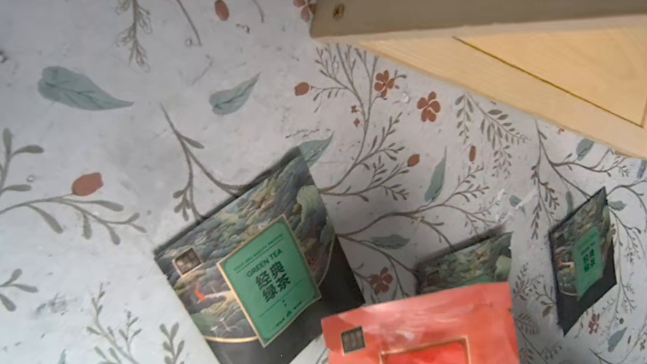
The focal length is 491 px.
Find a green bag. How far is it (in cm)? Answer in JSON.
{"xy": [260, 283], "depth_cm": 22.9}
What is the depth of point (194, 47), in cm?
20.0
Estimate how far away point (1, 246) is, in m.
0.175
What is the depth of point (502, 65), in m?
0.268
